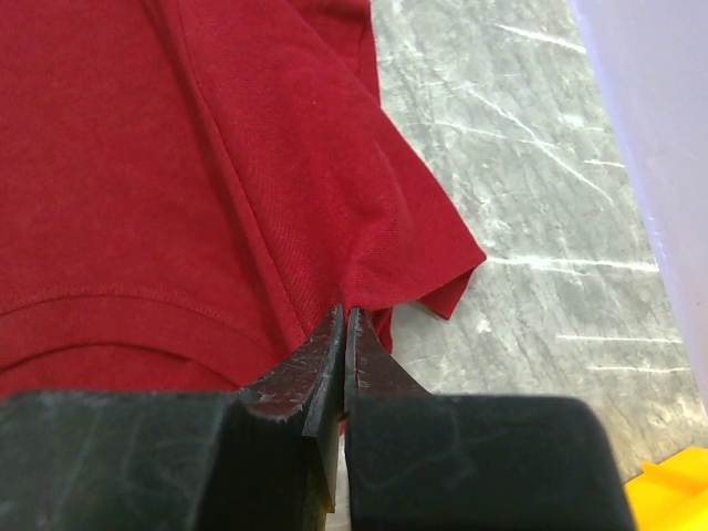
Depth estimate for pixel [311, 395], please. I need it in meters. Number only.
0.076
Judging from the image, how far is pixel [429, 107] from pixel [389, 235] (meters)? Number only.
0.102
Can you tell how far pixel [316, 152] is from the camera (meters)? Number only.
0.186
